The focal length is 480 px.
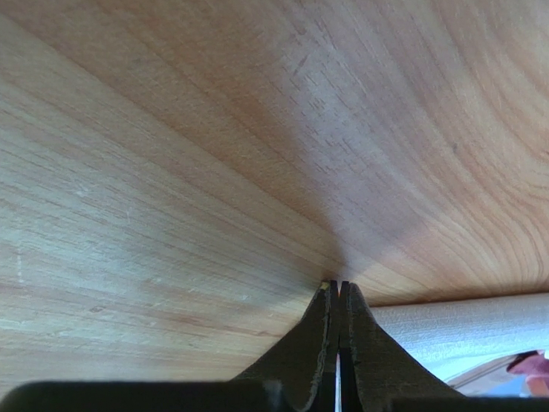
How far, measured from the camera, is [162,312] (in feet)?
0.42

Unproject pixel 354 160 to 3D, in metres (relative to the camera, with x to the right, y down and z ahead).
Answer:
(0.016, -0.009, 0.096)

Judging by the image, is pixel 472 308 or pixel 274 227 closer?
pixel 274 227

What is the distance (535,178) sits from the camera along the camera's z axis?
5.10 inches

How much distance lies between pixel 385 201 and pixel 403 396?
0.284 ft

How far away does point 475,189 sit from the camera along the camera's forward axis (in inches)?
4.85

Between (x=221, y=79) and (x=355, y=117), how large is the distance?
0.03 metres

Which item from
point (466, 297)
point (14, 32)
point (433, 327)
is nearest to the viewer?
point (14, 32)

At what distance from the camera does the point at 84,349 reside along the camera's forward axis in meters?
0.13

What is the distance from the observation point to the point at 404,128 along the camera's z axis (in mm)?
92

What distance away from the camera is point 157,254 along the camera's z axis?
0.10 metres

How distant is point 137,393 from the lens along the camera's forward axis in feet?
0.11

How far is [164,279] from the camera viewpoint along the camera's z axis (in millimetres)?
113

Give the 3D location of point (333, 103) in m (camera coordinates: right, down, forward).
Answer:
(0.010, -0.017, 0.081)

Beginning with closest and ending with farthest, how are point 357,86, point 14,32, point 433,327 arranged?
point 14,32 → point 357,86 → point 433,327

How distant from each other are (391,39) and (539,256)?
16.8 centimetres

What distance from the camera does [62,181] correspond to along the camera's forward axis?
0.08m

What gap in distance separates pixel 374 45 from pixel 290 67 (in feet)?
0.04

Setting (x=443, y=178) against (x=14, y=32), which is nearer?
(x=14, y=32)

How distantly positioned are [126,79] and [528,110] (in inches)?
3.21

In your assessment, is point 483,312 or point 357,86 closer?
point 357,86

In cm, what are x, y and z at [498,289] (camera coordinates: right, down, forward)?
(11.0, 4.1, 22.4)
